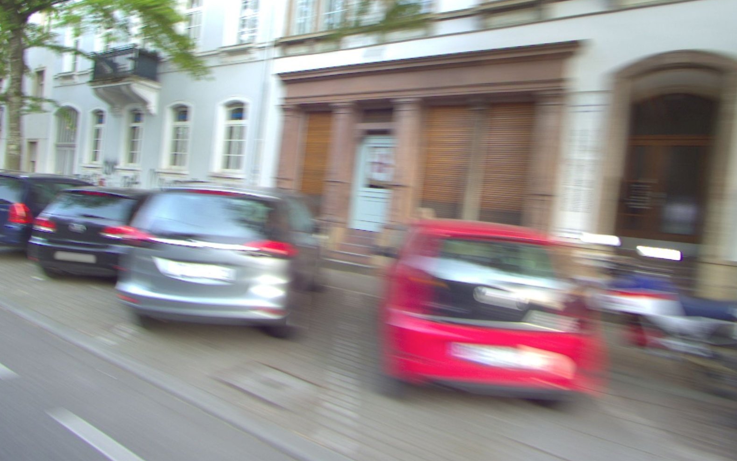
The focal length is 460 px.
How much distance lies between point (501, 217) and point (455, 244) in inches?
237

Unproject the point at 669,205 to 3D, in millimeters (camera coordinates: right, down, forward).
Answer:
(5759, -465, 8825)

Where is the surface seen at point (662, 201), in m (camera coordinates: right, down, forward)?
(5.65, -0.54, 8.87)

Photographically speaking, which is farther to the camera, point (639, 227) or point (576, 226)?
point (639, 227)

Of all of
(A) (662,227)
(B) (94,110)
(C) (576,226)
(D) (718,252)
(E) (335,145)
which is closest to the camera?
(D) (718,252)

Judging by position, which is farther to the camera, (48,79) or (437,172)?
(48,79)

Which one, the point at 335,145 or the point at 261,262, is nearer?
the point at 261,262

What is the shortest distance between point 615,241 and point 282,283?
7454mm

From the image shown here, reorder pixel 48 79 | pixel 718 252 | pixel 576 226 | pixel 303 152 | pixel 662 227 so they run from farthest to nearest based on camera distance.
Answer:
1. pixel 48 79
2. pixel 303 152
3. pixel 662 227
4. pixel 576 226
5. pixel 718 252

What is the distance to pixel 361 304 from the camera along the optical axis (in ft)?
24.1

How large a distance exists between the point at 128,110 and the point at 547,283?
17169 millimetres

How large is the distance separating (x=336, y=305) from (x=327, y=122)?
626 cm

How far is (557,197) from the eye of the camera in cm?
847

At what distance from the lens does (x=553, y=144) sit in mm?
8481

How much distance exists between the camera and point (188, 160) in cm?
1470

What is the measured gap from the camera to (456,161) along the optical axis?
9.99 metres

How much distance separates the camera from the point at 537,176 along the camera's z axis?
28.2 ft

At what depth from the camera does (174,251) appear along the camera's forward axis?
14.7 ft

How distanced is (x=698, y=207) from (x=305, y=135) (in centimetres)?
897

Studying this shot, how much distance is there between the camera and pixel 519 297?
348 centimetres

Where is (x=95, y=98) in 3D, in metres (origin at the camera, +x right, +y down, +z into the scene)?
(-9.83, -4.58, 16.60)

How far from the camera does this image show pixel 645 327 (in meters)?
4.85

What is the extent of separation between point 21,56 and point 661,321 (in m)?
13.2
